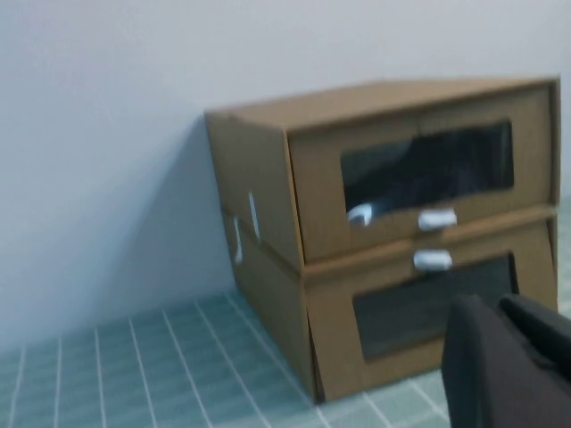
depth at pixel column 95, row 97 (metres) = 0.712
depth reading for pixel column 514, row 257 (metres) = 0.547
Euclidean distance pixel column 514, row 257 to pixel column 28, row 403 (metres) = 0.555
3D dist pixel column 198, row 377 to pixel column 78, row 28 (metres) = 0.454
closer to viewer pixel column 83, row 190 vs pixel column 198, row 377 = pixel column 198, row 377
